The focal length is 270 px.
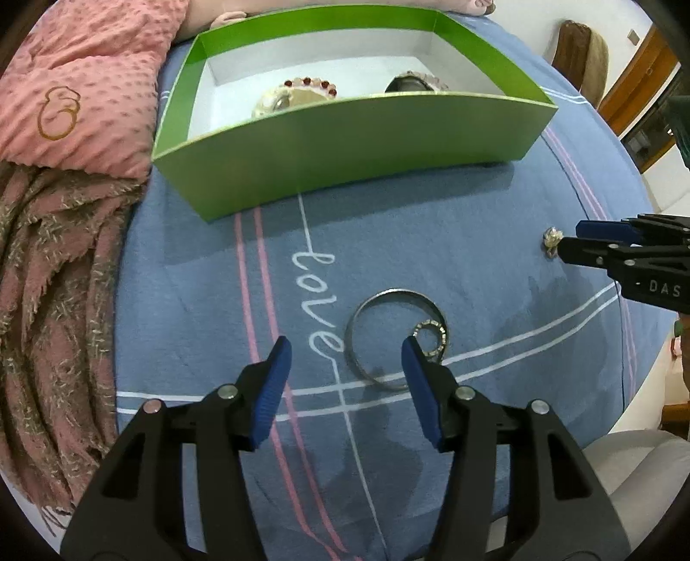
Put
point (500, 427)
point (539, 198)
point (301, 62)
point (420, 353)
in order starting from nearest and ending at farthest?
point (500, 427), point (420, 353), point (539, 198), point (301, 62)

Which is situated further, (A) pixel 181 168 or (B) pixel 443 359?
(B) pixel 443 359

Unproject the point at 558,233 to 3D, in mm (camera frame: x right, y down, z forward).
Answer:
(175, -34, 164)

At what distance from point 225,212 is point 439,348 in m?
0.162

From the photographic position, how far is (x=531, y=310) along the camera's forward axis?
156 millimetres

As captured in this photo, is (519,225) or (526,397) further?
(519,225)

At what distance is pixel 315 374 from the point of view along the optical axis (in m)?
0.142

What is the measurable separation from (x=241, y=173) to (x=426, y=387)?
139mm

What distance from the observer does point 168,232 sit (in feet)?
0.532

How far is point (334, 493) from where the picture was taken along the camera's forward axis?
0.119 metres

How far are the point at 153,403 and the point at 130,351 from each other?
117mm

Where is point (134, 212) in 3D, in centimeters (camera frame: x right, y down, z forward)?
(-17.5, -5.2, 16.5)

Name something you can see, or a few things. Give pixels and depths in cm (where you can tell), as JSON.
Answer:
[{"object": "silver bangle", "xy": [395, 339]}, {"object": "wooden chair", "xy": [579, 47]}, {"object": "green box", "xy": [354, 143], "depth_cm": 13.7}, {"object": "small sparkly ring", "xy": [431, 339]}, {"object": "gold flower brooch", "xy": [551, 241], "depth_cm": 16.5}, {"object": "brown fringed throw", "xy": [56, 302]}]

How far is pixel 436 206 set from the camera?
17.6 cm

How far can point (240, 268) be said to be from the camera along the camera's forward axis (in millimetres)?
158

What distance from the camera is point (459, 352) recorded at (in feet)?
0.485

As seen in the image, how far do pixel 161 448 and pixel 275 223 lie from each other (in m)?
0.144

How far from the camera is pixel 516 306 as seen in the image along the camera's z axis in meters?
0.157
